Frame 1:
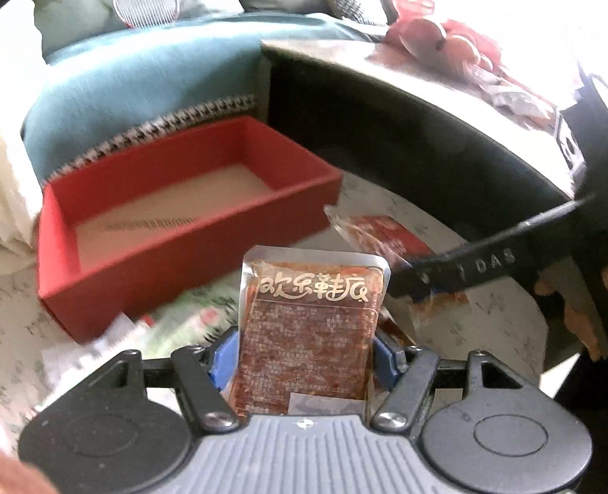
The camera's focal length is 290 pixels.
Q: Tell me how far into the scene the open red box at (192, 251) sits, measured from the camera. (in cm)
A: 21.9
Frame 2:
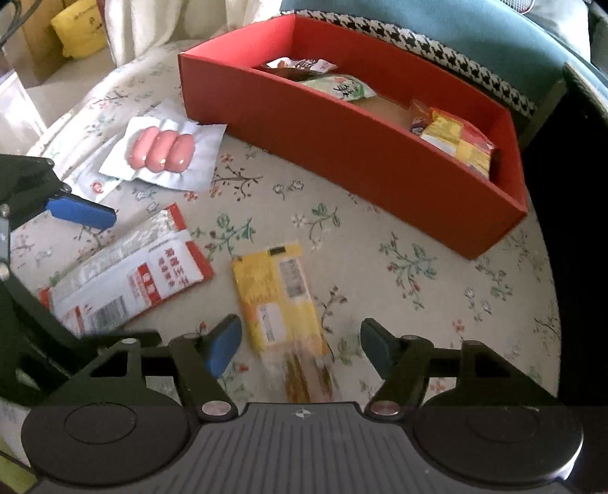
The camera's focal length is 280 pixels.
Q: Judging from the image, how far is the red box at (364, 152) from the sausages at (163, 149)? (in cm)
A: 15.0
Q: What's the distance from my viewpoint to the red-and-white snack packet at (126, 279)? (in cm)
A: 15.5
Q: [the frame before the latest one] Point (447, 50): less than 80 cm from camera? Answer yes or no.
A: yes
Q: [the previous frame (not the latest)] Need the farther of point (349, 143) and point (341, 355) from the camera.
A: point (349, 143)
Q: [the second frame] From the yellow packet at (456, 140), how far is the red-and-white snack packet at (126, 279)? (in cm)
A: 26.6
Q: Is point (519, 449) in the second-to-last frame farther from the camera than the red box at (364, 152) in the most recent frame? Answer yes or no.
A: no
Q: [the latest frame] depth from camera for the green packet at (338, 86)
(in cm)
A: 25.8
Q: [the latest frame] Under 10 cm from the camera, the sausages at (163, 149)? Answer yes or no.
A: no
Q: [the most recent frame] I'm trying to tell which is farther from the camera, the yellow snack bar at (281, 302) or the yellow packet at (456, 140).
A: yellow packet
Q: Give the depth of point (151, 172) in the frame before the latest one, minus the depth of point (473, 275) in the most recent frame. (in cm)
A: 13.0
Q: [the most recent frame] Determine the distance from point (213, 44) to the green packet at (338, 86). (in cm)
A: 13.0
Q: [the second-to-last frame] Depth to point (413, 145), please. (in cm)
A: 32.2
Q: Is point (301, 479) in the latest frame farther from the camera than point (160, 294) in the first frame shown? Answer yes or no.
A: no
